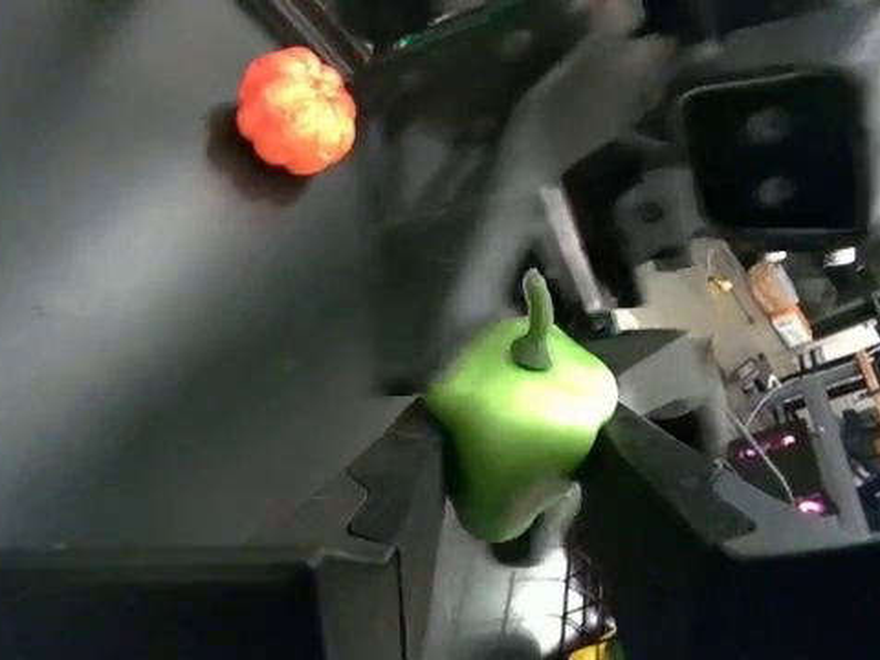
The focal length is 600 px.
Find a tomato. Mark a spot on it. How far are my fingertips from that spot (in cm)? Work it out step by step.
Where the fingertips would meet: at (527, 428), depth ≈ 10.9 cm
Tomato: at (297, 109), depth ≈ 37.7 cm
Ahead = object depth - fingertip depth = 37.7 - 10.9 = 26.8 cm
Right of the fingertips ≈ -11.9 cm
Down from the fingertips ≈ -15.5 cm
Distance = √(ahead² + right² + down²) = √(26.8² + (-11.9)² + (-15.5)²) = 33.2 cm
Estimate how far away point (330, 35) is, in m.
0.511
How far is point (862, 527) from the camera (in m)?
2.753
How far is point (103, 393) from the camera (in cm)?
27.0
